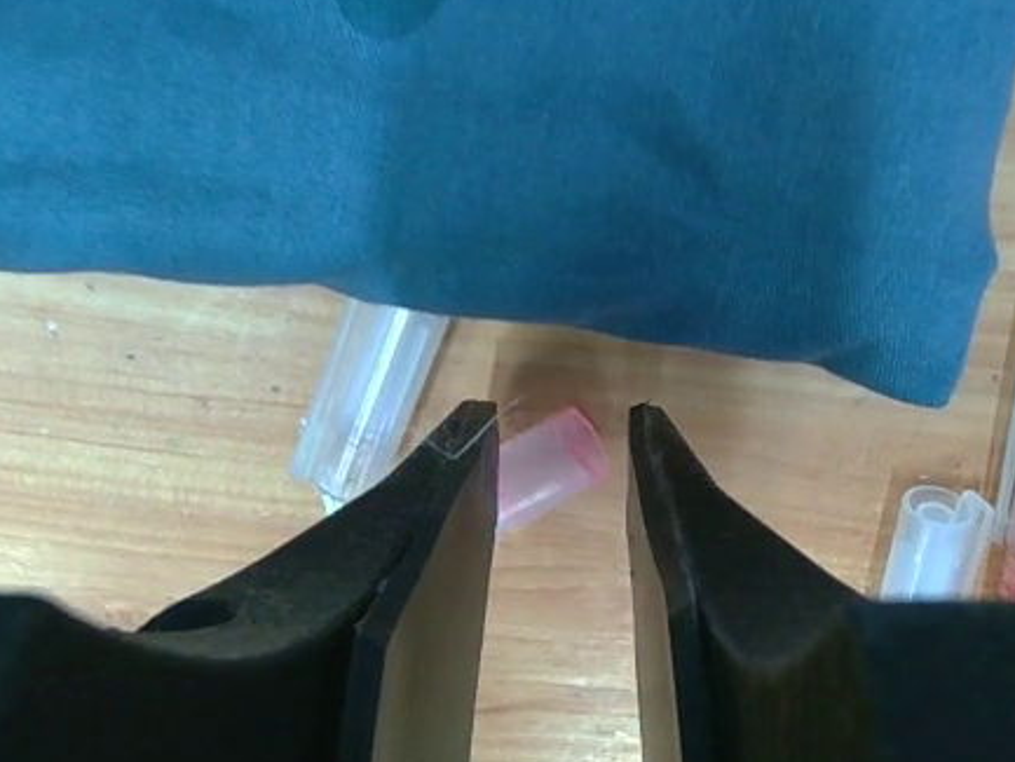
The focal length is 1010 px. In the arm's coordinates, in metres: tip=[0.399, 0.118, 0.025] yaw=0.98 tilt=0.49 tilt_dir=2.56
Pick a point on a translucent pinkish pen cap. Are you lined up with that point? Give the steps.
Translucent pinkish pen cap: at (552, 456)
Spot straight below the gripper: (564, 404)
Offset right in the image ≈ -0.002 m
Offset up in the image ≈ -0.008 m
Image right, in the arm's axes = (cos(yaw), sin(yaw)) = (cos(0.98), sin(0.98)) = (0.557, 0.830)
Image up, in the arm's axes = (-sin(yaw), cos(yaw)) = (-0.830, 0.557)
Move = offset right × image right + offset up × image up = -0.002 × (0.557, 0.830) + (-0.008) × (-0.830, 0.557) = (0.006, -0.006) m
Goal = tip + move = (0.399, 0.118) + (0.006, -0.006) = (0.405, 0.112) m
Distance to move = √(0.006² + (-0.006)²) = 0.008 m
Lined up (within 0.02 m)? 0.008 < 0.02, so yes
